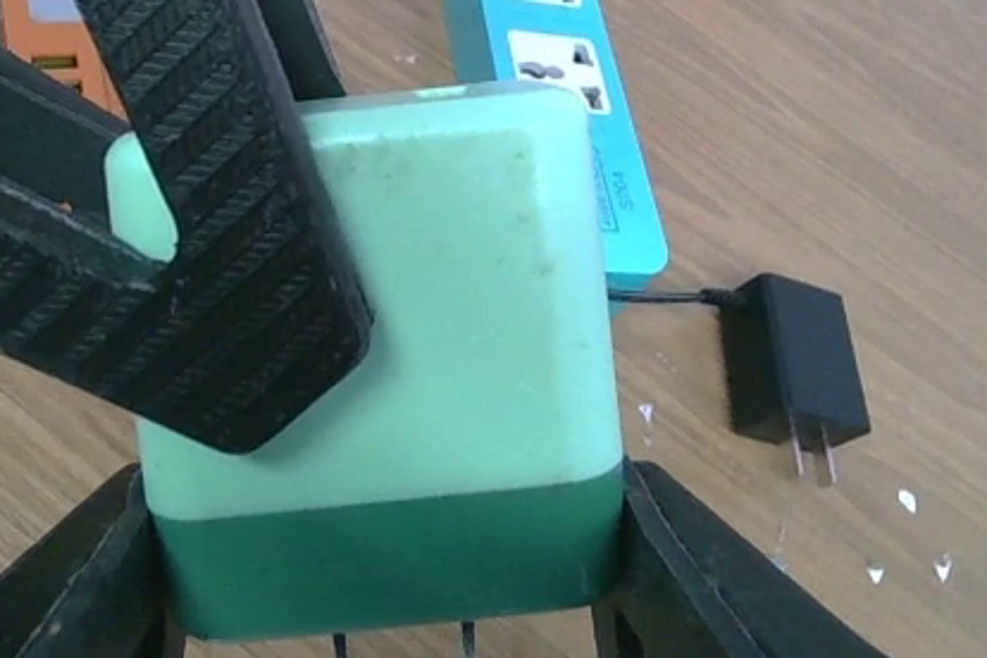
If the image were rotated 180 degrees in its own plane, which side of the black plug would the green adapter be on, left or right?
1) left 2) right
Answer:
2)
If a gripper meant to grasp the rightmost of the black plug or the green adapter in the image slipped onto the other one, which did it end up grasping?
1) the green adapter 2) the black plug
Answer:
1)
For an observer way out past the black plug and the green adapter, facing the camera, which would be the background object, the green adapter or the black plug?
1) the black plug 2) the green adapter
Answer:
2)
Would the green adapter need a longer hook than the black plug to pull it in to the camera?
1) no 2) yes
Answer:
1)
